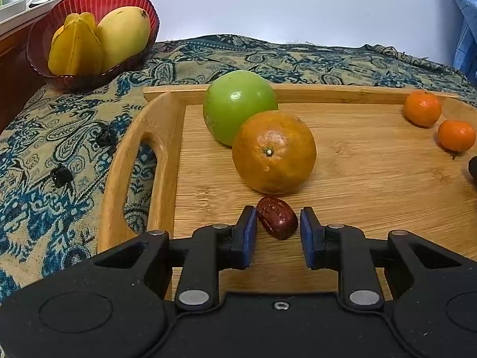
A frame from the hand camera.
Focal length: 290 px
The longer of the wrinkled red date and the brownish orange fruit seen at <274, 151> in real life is the brownish orange fruit.
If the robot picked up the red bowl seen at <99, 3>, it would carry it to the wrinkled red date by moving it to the right in the frame.
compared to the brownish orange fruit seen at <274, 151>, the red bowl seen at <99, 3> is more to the left in this shot.
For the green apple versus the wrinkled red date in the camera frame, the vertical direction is up.
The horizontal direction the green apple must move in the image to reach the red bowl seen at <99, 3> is left.
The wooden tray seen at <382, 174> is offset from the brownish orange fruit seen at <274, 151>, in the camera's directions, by 8.6 centimetres right, 2.0 centimetres down and 5.5 centimetres forward.
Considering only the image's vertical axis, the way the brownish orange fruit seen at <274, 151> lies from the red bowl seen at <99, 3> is down.
